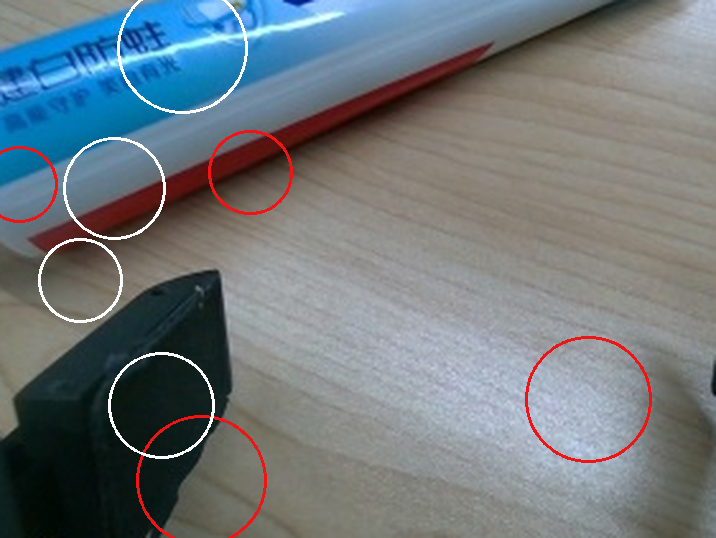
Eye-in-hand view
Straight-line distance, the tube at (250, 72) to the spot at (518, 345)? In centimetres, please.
7.6
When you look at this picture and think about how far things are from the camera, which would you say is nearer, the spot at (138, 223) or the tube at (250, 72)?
tube at (250, 72)
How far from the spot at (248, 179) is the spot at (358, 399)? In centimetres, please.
6.0
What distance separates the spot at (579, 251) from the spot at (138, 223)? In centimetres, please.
10.0
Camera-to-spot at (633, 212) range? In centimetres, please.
11.9
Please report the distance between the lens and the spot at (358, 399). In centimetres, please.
10.8
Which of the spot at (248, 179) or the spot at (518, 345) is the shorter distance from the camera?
spot at (518, 345)
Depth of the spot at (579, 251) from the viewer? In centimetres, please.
11.6
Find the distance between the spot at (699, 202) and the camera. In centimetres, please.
11.8
